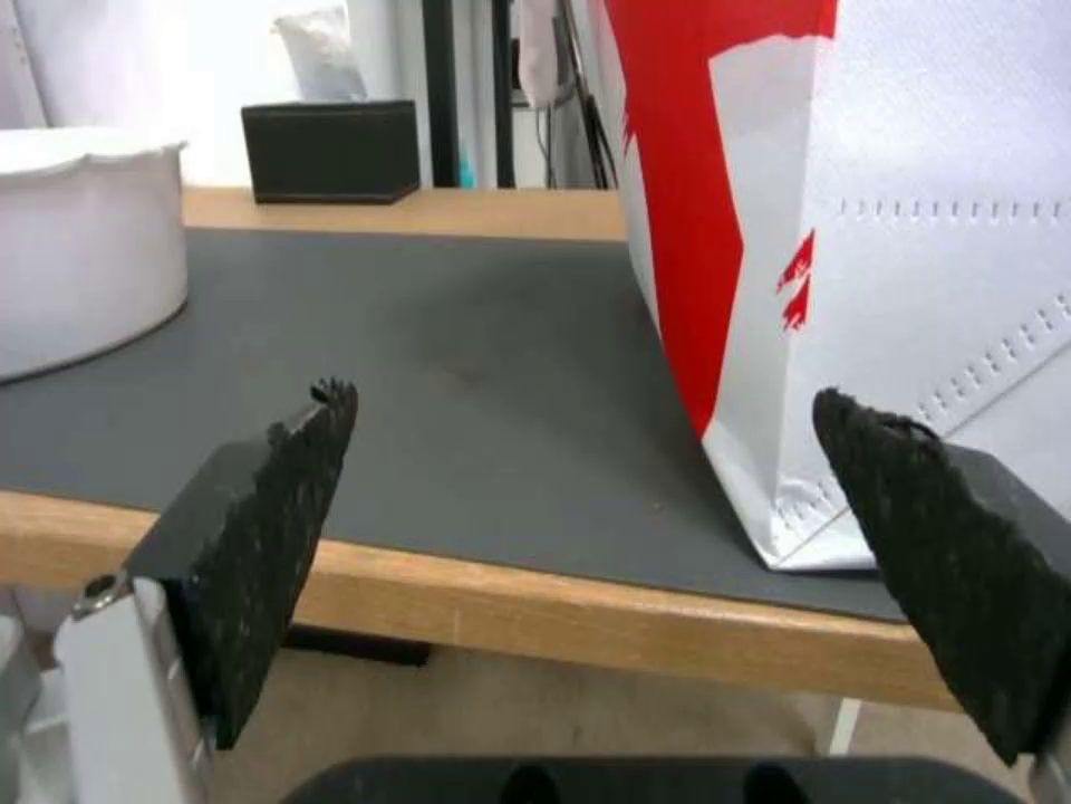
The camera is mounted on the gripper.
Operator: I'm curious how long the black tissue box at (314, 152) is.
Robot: Approximately 22.6 centimeters
